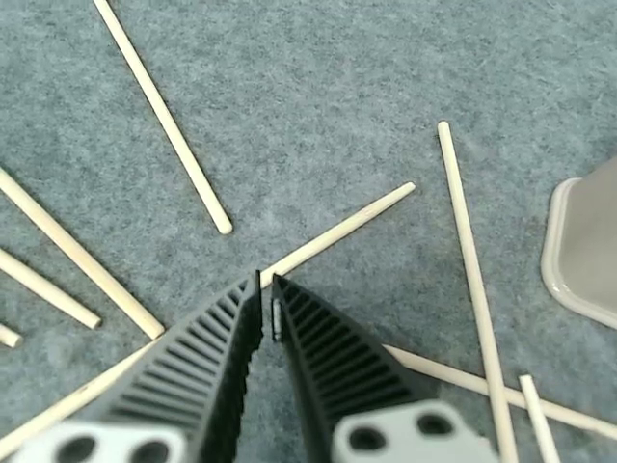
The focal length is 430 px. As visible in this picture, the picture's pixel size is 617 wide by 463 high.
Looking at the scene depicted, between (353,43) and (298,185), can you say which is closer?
(298,185)

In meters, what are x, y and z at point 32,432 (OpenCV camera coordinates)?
(-0.086, 0.062, 0.136)

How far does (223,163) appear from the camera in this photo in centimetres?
18.4

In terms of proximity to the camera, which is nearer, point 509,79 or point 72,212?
point 72,212

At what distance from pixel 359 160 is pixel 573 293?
0.103 meters

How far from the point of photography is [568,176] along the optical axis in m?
0.203

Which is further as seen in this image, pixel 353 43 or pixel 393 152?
pixel 353 43

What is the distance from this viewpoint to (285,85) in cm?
20.4

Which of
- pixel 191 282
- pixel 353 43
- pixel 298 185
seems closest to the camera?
pixel 191 282

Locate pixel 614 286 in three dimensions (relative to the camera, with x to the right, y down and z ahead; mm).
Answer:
(115, 20, 164)

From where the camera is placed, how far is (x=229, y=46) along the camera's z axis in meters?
0.209

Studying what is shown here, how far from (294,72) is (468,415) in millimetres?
163

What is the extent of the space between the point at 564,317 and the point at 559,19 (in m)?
0.174

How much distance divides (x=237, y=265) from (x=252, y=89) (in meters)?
0.085

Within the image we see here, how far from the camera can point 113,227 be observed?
16.8cm

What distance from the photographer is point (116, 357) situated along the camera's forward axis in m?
0.151

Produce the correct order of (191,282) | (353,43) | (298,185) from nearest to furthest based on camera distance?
(191,282) < (298,185) < (353,43)

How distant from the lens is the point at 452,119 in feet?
0.683

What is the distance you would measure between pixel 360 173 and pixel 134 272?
3.95 inches

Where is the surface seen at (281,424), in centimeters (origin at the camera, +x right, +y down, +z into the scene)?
(-0.9, 6.5, 14.8)

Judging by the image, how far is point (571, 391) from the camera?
0.163 m

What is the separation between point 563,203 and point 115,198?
192 millimetres

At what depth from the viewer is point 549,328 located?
17.2cm
